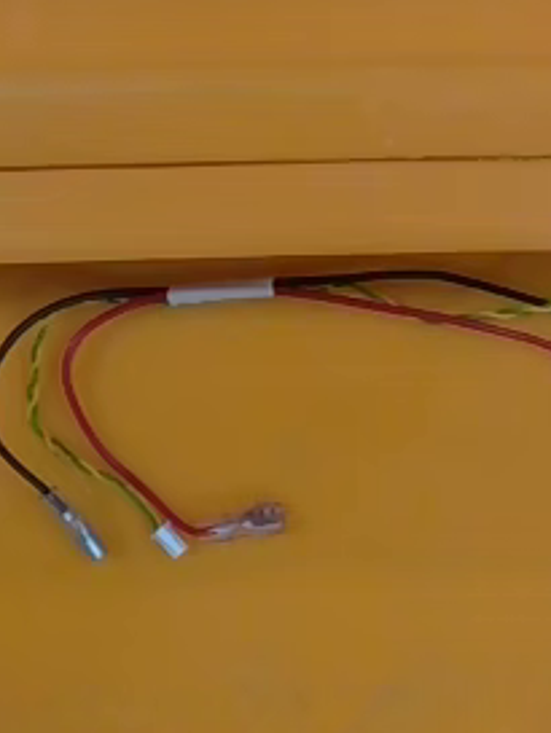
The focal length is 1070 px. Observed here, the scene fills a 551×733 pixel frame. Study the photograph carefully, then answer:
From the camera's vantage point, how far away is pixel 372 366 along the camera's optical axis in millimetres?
254

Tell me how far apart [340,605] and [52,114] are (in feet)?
0.458

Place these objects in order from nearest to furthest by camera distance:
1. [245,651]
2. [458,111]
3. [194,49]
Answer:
[458,111] < [194,49] < [245,651]

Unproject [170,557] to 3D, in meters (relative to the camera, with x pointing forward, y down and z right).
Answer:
(0.262, 0.048, -0.026)

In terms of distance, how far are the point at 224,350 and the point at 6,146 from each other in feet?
0.273

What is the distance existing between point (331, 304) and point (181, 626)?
3.52 inches

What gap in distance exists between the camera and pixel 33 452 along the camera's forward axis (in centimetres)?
25.9

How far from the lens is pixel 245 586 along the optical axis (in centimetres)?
26.3

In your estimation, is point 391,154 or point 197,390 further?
point 197,390

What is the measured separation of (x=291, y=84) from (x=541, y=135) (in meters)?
0.042

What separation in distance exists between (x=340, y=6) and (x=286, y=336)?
0.238ft

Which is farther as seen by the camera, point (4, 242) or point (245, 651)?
point (245, 651)

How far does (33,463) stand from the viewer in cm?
26.0

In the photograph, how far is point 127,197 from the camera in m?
0.185

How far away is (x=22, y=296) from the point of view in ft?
0.831

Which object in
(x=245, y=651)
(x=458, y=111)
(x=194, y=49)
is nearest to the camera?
(x=458, y=111)

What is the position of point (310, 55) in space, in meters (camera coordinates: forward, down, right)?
(0.242, -0.067, 0.008)

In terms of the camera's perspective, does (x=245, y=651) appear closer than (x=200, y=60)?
No

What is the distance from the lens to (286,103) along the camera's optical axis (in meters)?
0.182

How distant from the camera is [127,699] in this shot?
26.9 cm

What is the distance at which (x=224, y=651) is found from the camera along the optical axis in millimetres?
267

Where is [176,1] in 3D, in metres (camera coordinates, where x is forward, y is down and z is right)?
(0.241, -0.077, -0.021)
